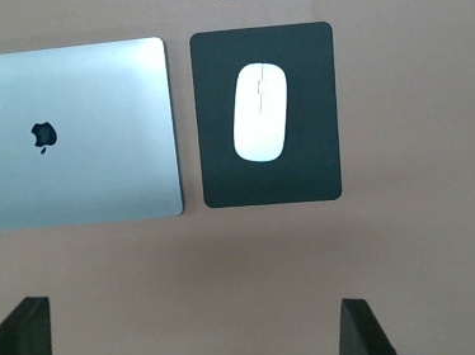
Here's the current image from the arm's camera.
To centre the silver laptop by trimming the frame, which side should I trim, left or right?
right
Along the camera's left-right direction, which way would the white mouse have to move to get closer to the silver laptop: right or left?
left
